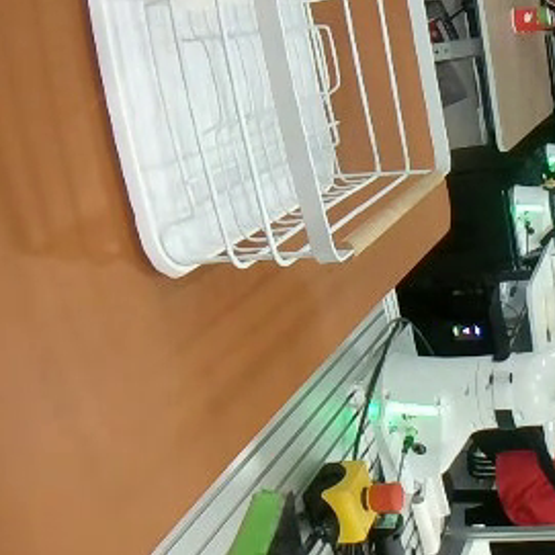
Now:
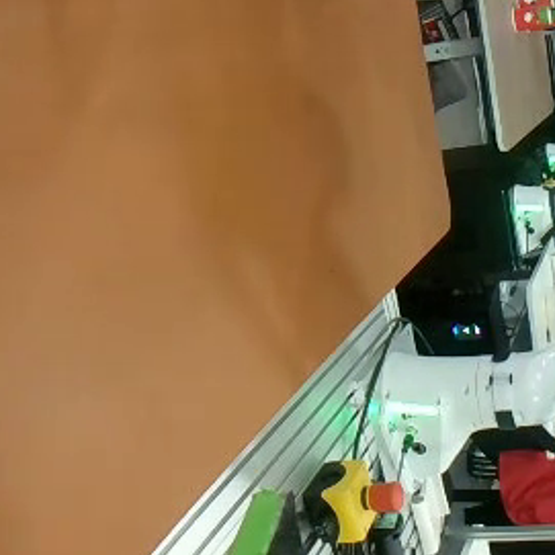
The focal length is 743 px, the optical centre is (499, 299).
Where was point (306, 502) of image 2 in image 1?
[306, 503]
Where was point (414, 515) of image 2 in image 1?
[415, 515]
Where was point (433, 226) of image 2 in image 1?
[433, 228]
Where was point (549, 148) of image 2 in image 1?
[549, 148]
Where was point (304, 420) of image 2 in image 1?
[304, 421]
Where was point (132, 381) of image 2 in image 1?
[132, 382]
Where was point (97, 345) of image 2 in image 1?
[97, 346]
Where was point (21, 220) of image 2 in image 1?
[21, 221]
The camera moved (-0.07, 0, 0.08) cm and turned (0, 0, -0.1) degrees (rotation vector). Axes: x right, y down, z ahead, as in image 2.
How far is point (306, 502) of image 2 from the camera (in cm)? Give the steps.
In image 1: (306, 503)
Lens distortion: too large to triangulate
Estimated depth ≈ 81.7 cm
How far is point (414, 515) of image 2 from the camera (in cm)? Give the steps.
In image 1: (415, 515)
Lens distortion: too large to triangulate
Estimated depth ≈ 116.1 cm
